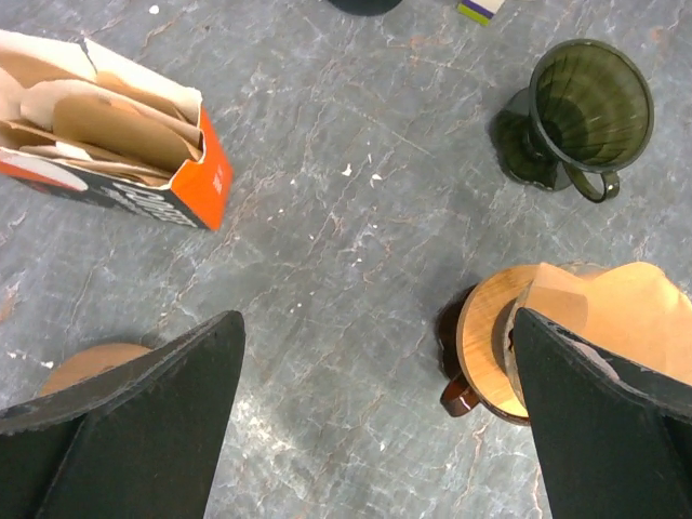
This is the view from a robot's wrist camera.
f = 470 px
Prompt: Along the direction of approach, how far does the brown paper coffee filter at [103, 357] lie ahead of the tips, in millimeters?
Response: 73 millimetres

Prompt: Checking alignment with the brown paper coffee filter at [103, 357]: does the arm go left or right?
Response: Left

